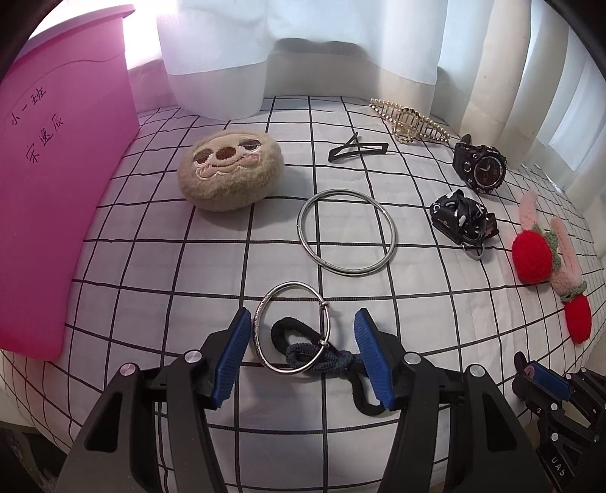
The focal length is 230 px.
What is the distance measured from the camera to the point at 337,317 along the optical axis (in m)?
0.13

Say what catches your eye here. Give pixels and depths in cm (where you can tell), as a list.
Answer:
- small bangle [292,329]
- pink bin [57,190]
- sheet [152,266]: 13.8 cm

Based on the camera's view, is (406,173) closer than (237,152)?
No

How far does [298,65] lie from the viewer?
0.24 metres

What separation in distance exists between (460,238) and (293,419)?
0.570ft

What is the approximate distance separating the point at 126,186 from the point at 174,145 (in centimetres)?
7.0

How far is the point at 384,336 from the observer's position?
0.299 feet

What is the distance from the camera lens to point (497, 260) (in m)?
0.16

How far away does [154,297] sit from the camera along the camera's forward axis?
12.8cm

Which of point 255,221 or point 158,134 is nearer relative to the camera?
point 255,221

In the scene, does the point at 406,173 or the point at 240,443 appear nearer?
the point at 240,443

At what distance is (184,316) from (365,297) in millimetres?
112

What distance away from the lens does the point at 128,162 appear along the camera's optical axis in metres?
0.19

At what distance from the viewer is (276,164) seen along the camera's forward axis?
14.5 centimetres

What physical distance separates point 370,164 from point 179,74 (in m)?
0.24

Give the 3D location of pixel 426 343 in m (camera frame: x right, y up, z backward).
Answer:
(0.078, -0.057, -0.125)

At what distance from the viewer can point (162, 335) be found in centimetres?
11.7

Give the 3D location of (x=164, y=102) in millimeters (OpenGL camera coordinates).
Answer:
(-218, 238, -258)
